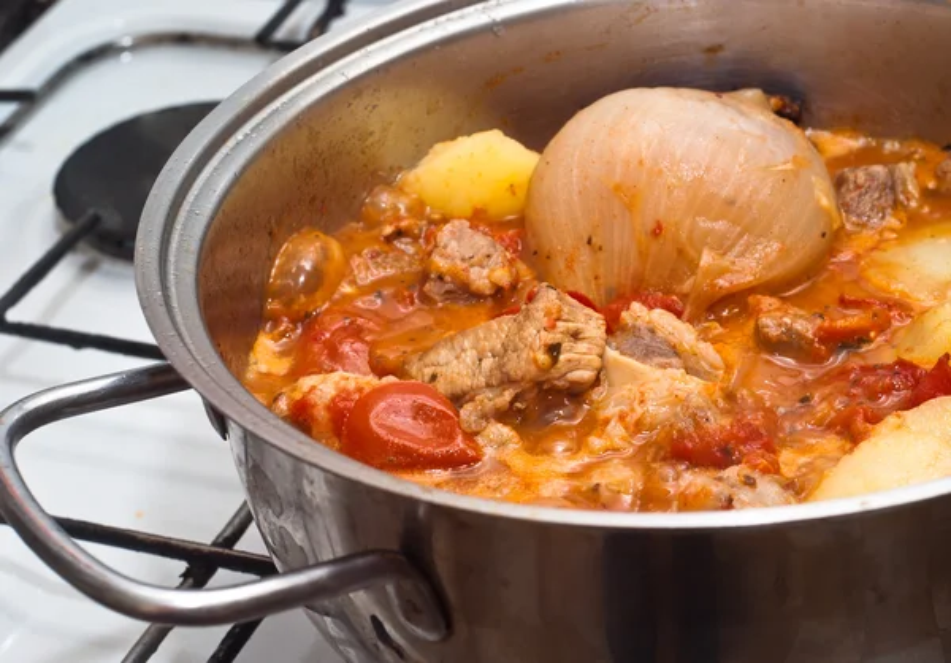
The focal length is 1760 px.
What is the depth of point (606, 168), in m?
0.462
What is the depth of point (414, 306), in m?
0.471
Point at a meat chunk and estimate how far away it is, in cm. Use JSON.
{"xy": [517, 354], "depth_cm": 42.2}
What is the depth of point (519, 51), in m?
0.510
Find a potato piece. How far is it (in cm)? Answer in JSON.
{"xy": [474, 176], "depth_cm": 49.3}
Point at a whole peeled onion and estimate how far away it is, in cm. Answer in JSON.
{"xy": [680, 199], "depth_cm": 45.6}
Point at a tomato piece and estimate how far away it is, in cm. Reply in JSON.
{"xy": [408, 430], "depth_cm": 40.8}
